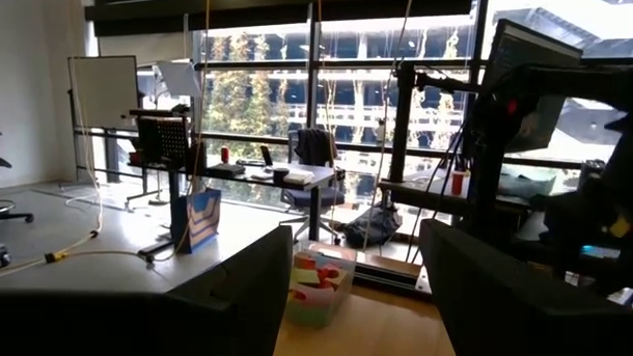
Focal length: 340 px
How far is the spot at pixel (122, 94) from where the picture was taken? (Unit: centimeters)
342.5 centimeters

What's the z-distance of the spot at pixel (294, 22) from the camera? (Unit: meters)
3.399 meters

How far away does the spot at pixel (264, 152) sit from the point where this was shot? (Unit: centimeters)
279.4 centimeters

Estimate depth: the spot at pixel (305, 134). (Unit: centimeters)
337.3 centimeters

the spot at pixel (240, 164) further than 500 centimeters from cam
No

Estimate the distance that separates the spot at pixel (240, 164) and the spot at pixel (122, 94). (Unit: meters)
1.719 meters

